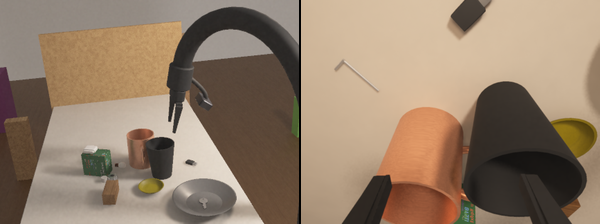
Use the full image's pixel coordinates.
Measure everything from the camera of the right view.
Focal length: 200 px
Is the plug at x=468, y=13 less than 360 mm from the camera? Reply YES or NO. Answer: YES.
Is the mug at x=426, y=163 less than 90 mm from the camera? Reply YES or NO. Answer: NO.
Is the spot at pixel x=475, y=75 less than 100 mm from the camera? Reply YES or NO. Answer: NO.
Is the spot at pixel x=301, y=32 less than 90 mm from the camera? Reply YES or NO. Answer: NO.
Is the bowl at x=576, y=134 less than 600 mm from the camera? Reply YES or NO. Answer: YES.
